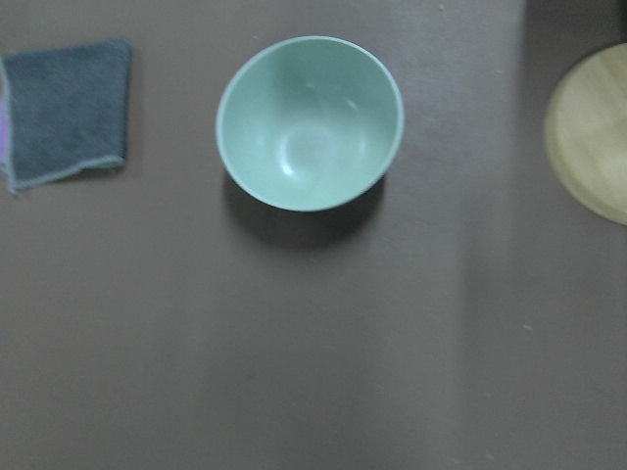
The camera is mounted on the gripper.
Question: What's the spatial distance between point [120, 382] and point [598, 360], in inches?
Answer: 14 in or so.

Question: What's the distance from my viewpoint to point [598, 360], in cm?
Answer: Estimated at 34 cm.

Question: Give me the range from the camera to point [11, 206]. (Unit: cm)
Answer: I'd estimate 39 cm.

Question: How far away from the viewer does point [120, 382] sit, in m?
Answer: Point [120, 382] sits about 0.36 m away.

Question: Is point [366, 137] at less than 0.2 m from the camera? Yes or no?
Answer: no

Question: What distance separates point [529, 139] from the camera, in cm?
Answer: I'd say 37 cm.

